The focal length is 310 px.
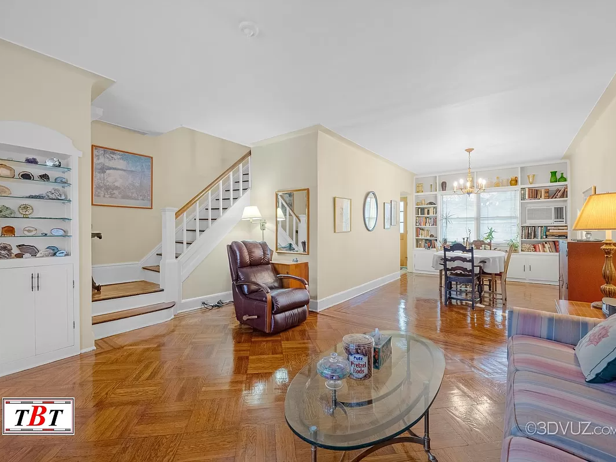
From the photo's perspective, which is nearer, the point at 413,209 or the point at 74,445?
the point at 74,445

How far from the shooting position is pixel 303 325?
3923 millimetres

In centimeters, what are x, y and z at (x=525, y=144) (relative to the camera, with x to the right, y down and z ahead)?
(377, -149, 534)

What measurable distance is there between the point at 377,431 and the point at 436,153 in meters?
5.59

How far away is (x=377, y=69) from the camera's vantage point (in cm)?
286

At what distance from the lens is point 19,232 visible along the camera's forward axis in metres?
2.74

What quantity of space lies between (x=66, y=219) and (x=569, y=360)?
13.4 feet

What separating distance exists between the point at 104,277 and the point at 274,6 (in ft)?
14.6

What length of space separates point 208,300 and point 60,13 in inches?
147

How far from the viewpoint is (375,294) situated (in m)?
5.58

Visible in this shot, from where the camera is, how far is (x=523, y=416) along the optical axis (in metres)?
1.28

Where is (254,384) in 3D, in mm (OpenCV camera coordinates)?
(-418, 1210, 2400)

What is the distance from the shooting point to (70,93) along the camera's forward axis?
2.91 metres

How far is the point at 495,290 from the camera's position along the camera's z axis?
5.07 metres

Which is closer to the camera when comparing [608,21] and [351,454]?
[351,454]

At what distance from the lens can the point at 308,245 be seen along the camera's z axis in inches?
181

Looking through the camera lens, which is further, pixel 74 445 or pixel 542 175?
pixel 542 175

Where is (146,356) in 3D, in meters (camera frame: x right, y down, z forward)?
(-1.55, 1.20, 2.91)

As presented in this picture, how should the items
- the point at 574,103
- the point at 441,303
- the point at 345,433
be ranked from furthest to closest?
the point at 441,303 → the point at 574,103 → the point at 345,433

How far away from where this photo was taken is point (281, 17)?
216 centimetres

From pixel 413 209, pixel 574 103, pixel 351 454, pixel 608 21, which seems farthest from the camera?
pixel 413 209

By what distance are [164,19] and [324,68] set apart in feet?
4.43

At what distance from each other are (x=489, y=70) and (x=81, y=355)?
15.5ft
